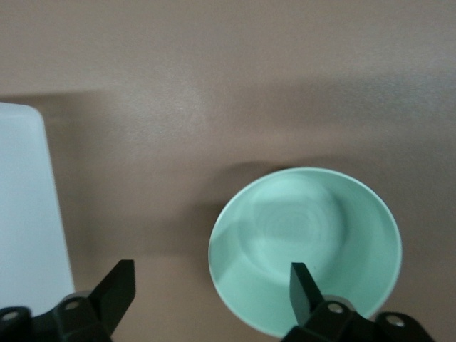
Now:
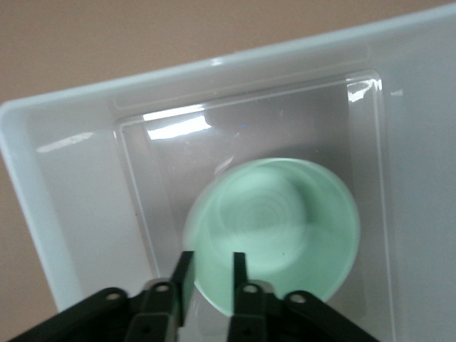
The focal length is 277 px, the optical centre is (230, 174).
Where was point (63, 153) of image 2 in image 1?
out of view
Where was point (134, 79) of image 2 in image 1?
out of view
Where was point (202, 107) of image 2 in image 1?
out of view
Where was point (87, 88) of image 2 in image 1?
out of view
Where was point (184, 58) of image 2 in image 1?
out of view
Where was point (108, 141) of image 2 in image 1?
out of view
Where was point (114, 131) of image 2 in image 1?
out of view
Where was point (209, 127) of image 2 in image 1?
out of view
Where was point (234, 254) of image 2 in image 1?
on the gripper
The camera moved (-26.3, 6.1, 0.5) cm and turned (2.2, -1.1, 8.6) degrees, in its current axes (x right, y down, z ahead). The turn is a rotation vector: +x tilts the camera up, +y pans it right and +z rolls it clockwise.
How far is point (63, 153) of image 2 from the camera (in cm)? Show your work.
In image 1: out of view, so can't triangulate
Estimated depth ≈ 17.0 cm
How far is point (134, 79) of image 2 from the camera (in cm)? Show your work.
In image 1: out of view, so can't triangulate
Estimated depth ≈ 12.6 cm
